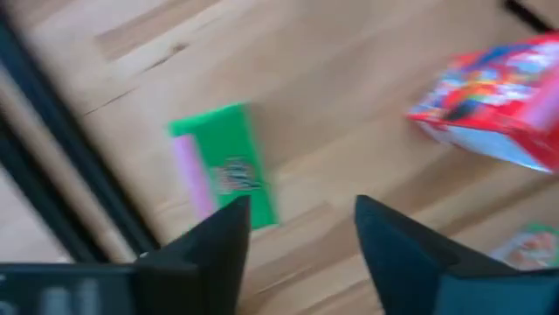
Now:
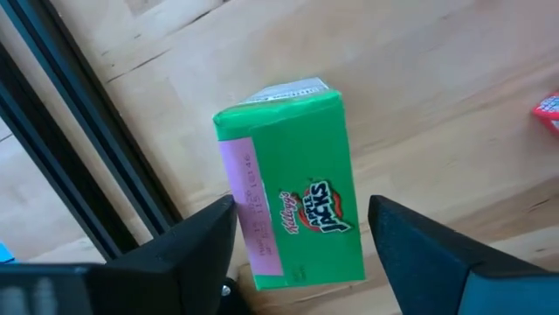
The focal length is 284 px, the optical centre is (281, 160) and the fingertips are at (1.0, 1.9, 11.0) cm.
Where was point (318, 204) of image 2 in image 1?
[237, 171]
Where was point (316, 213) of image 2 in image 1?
[237, 178]
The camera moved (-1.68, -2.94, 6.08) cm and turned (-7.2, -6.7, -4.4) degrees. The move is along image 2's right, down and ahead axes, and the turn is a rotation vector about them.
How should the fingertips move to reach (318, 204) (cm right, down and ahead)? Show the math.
In image 1: (237, 171)
Lens distortion: small
Without the rotation = (237, 171) rotated by (7.2, 6.7, 4.4) degrees = (271, 133)
Disparity in y = 133 − 204 = -71 px
Pixels from centre = 133 − 160 = -27 px
Depth = (focal length × move down − pixels from centre × move ahead) / disparity = (284 × (-2.94) − (-27) × 6.08) / (-71) = (-834.96 − (-164.16)) / (-71) = -670.8 / (-71) = 9.4 cm
Right of the camera = (x − centre x) × depth / focal length = (318 − 281) × 9.4 / 284 = 1.2 cm
Down from the camera = (y − centre y) × depth / focal length = (204 − 160) × 9.4 / 284 = 1.5 cm
From the fingertips = (right, down, depth) − fingertips = (1.2, 1.5, 9.4) − (1.0, 1.9, 11.0) = (0.2, -0.4, -1.6) cm
Between the fingers? yes
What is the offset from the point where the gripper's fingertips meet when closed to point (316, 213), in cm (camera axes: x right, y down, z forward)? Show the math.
In image 1: (237, 178)
Lens distortion: small
Without the rotation = (237, 178) rotated by (7.2, 6.7, 4.4) degrees = (271, 140)
Disparity in y = 140 − 213 = -73 px
Pixels from centre = 140 − 160 = -20 px
Depth = (focal length × move down − pixels from centre × move ahead) / disparity = (284 × (-2.94) − (-20) × 6.08) / (-73) = (-834.96 − (-121.6)) / (-73) = -713.36 / (-73) = 9.8 cm
Right of the camera = (x − centre x) × depth / focal length = (316 − 281) × 9.8 / 284 = 1.2 cm
Down from the camera = (y − centre y) × depth / focal length = (213 − 160) × 9.8 / 284 = 1.8 cm
From the fingertips = (right, down, depth) − fingertips = (1.2, 1.8, 9.8) − (1.0, 1.9, 11.0) = (0.2, -0.1, -1.2) cm
Between the fingers? yes
